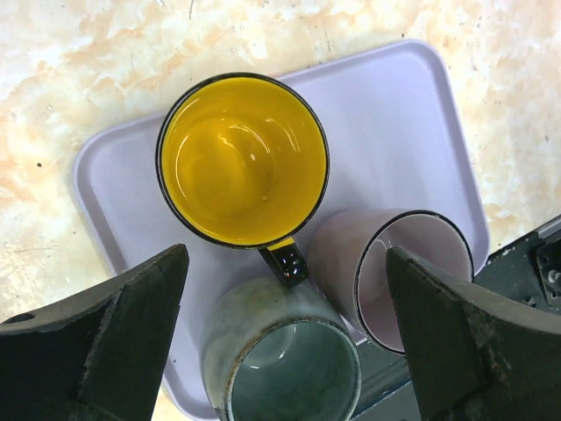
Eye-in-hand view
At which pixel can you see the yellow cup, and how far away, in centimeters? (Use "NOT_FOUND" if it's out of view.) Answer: (241,158), 25 centimeters
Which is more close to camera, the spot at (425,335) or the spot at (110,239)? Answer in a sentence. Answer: Looking at the spot at (425,335) and the spot at (110,239), what sits nearer the lens is the spot at (425,335).
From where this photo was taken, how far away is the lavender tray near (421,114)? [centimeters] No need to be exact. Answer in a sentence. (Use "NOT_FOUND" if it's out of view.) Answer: The lavender tray near (421,114) appears at a camera distance of 30 centimeters.
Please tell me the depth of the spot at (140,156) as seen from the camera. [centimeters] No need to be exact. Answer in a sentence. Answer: The distance between the lens and the spot at (140,156) is 23 centimeters.
